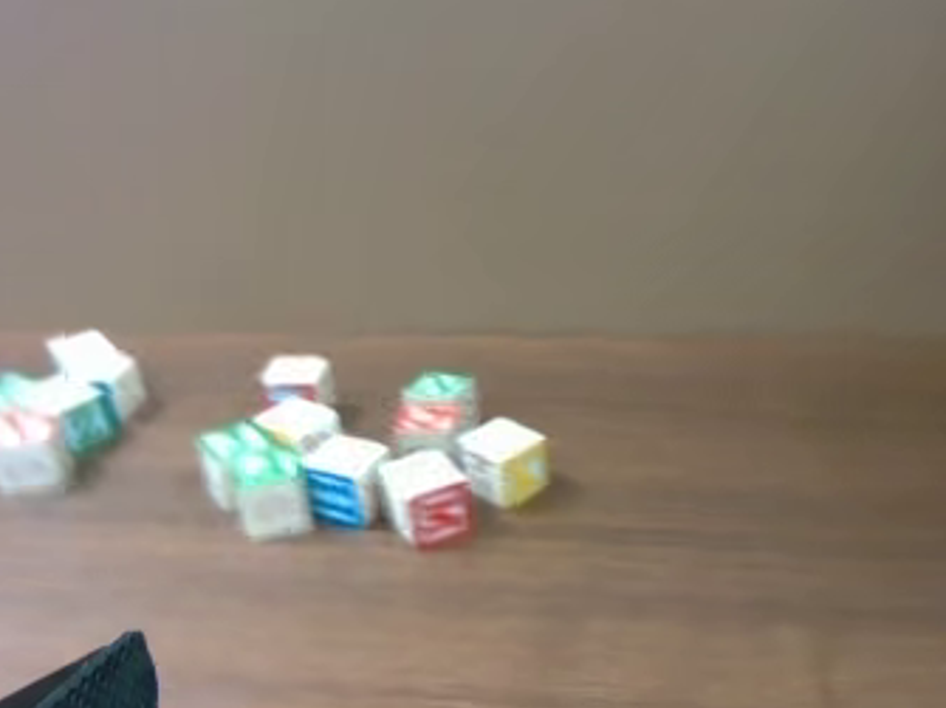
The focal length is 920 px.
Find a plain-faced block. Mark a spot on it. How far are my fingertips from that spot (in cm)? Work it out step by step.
Where the fingertips would meet: pixel (596, 695), depth ≈ 9.5 cm
Plain-faced block: pixel (504, 449), depth ≈ 44.6 cm
Ahead = object depth - fingertip depth = 44.6 - 9.5 = 35.1 cm
Right of the fingertips ≈ -4.5 cm
Down from the fingertips ≈ 0.9 cm
Distance = √(ahead² + right² + down²) = √(35.1² + (-4.5)² + 0.9²) = 35.4 cm
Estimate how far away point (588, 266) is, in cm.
62.0
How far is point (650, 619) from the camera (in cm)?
37.8
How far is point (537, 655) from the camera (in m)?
0.361
